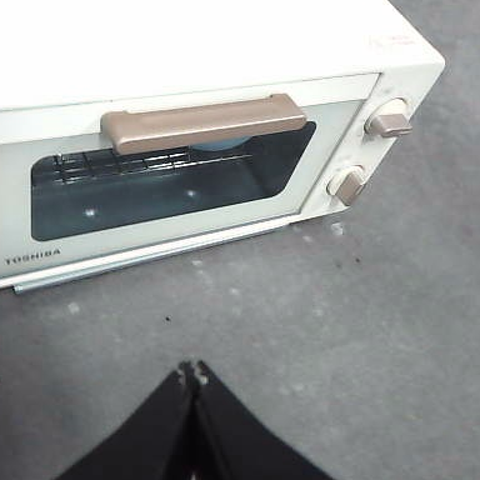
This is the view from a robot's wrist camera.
Q1. Is the tan bar handle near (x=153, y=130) on the left or right of the gripper as seen in the photo?
A1. left

Q2. how far do I still have to push forward to be even with the tan bar handle
A2. 23.8 cm

Q3. In the camera's picture, would you move the gripper up or down to point at the tan bar handle?
A3. up

